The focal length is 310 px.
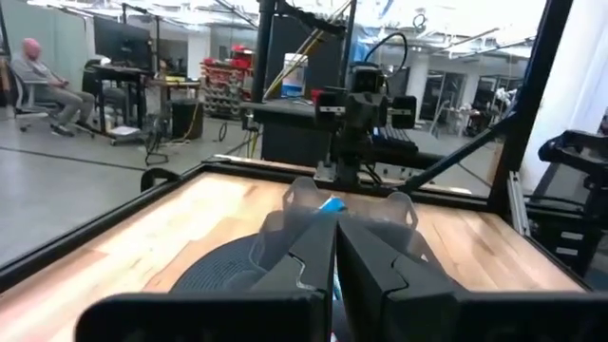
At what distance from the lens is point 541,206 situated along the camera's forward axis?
2.516ft

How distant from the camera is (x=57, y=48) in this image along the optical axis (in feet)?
11.429

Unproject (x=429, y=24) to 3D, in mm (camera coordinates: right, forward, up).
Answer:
(1599, 3967, 1945)

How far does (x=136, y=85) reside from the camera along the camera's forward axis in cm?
362.2

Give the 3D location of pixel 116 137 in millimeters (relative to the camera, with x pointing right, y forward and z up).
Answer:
(-1884, 3022, 363)

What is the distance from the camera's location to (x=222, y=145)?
3126mm

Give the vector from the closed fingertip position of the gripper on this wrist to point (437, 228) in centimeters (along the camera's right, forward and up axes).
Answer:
(25.3, 50.7, -9.1)

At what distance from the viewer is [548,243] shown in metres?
0.756

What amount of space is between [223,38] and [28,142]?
2.362 m

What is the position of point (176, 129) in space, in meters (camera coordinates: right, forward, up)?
(-1.488, 3.497, 0.505)

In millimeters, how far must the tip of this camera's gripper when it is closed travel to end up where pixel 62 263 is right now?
443

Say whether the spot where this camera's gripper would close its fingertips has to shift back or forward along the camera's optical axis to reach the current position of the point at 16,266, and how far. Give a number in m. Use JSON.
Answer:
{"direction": "forward", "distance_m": 0.257}

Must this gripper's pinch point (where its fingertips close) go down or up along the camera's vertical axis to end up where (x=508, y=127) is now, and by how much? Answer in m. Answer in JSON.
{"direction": "up", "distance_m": 0.122}

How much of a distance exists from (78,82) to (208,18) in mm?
1722

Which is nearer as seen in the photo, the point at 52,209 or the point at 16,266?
the point at 16,266

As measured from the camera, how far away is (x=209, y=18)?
3.819 m

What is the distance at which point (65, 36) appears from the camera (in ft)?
11.404

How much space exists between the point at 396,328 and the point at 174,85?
403.5 centimetres

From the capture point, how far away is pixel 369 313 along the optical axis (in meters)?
0.069

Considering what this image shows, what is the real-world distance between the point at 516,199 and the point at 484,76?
13.368 feet

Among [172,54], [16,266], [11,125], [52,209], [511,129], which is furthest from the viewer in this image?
[172,54]

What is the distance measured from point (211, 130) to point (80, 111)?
59.06 inches

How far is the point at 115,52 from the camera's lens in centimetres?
350.6

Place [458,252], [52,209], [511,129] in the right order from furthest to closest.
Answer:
[52,209]
[511,129]
[458,252]

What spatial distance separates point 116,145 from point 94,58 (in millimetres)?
1527

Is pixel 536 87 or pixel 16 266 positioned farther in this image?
pixel 536 87
